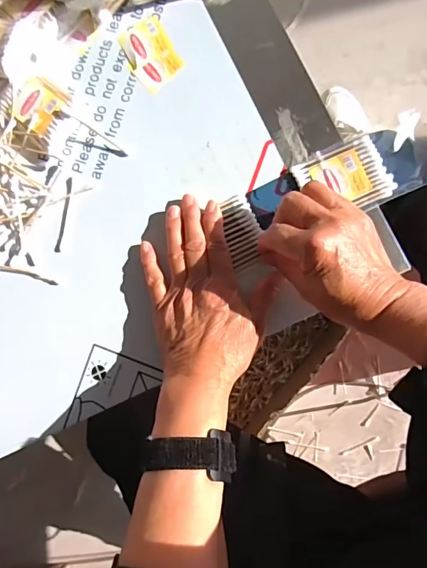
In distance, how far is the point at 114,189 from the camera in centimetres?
40.0

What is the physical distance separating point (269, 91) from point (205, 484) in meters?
0.339

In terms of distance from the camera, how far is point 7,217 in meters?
0.405

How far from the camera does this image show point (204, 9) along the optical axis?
404mm

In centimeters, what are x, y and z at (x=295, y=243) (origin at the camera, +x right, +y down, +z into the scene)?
(6.0, -3.0, 30.9)

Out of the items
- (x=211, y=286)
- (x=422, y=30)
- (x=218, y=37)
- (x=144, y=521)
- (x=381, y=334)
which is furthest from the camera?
(x=422, y=30)

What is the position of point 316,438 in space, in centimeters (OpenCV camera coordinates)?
(19.6, 29.3, 80.2)

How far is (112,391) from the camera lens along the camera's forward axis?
390 mm

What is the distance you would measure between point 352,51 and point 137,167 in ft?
2.201

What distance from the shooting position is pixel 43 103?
39.4 cm

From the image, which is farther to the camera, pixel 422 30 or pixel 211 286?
pixel 422 30

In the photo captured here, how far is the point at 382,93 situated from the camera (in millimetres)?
835

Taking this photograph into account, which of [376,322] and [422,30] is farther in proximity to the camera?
[422,30]

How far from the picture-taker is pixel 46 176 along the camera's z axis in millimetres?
406

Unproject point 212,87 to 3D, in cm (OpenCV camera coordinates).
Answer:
(-0.1, -18.6, 39.8)

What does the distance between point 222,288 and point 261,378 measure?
1.577ft

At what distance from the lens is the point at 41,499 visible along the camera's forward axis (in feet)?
2.809

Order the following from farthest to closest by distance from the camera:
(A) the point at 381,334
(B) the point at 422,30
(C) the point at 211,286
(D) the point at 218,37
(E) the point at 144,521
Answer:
(B) the point at 422,30 → (D) the point at 218,37 → (C) the point at 211,286 → (A) the point at 381,334 → (E) the point at 144,521

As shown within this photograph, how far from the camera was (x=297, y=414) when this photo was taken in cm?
81.0

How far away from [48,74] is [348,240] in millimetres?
322

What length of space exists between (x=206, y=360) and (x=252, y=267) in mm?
98

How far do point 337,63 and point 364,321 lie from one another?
0.729 meters
